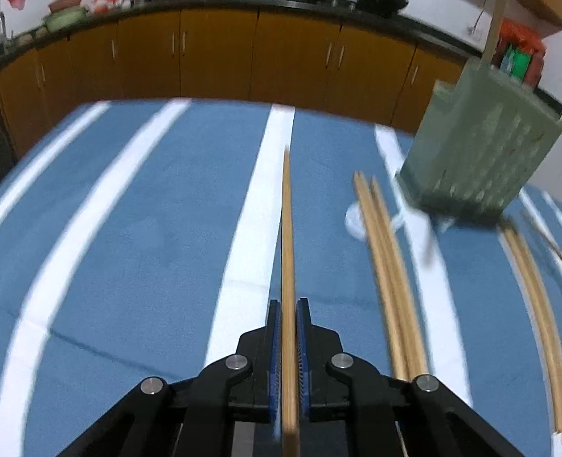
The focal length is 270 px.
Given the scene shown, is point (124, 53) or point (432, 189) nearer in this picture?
point (432, 189)

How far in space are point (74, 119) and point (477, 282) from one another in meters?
0.508

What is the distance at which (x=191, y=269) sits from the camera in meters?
0.163

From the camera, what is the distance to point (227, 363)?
0.238ft

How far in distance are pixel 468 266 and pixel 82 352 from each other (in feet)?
0.944

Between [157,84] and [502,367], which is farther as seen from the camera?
[157,84]

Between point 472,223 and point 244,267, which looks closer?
point 244,267

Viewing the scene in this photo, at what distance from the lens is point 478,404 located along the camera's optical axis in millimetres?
115

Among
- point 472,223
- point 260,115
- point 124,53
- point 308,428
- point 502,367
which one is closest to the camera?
point 308,428

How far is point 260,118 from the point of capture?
30.2cm

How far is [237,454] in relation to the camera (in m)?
0.096

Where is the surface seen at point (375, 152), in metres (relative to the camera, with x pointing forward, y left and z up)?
(0.290, -0.105, 0.087)

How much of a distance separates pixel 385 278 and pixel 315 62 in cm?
129.2

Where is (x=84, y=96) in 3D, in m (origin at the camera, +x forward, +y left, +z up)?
(1.254, 1.240, 0.842)

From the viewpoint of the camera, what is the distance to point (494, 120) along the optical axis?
5.98 inches

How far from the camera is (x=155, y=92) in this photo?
128.5cm

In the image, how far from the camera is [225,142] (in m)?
0.260

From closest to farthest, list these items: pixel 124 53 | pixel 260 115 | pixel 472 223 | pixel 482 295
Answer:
pixel 482 295 < pixel 472 223 < pixel 260 115 < pixel 124 53

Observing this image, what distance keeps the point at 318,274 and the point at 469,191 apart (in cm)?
17.0

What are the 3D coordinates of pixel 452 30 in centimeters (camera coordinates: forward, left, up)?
(124.9, -116.8, 139.5)

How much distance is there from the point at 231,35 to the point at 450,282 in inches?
53.40

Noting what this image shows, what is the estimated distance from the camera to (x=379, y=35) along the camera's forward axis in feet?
3.292

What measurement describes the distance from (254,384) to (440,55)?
154.2 cm
